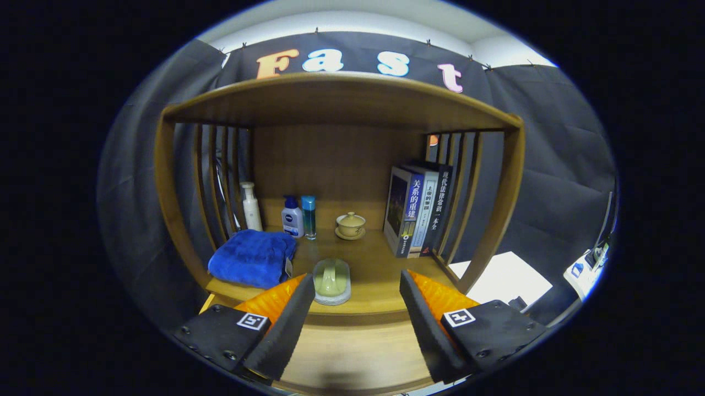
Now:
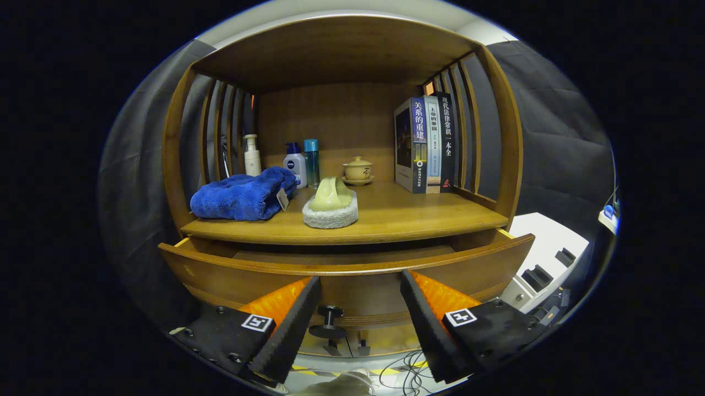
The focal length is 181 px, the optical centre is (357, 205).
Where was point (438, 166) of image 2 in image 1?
[421, 239]
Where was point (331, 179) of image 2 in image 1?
[332, 269]
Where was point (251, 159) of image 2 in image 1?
[250, 209]
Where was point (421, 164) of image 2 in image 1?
[407, 238]
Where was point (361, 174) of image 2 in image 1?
[353, 232]
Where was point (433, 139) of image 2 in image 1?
[423, 217]
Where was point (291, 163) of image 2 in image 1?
[289, 216]
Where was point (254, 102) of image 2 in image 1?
[248, 137]
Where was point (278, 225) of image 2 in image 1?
hidden
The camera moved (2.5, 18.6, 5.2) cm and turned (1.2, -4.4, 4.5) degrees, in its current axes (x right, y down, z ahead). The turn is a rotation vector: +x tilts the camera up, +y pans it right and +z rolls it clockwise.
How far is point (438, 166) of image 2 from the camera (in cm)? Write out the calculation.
In image 1: (421, 239)
Lens distortion: too large to triangulate
Estimated depth ≈ 36.0 cm
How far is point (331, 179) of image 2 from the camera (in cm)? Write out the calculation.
In image 1: (332, 269)
Lens distortion: too large to triangulate
Estimated depth ≈ 25.2 cm
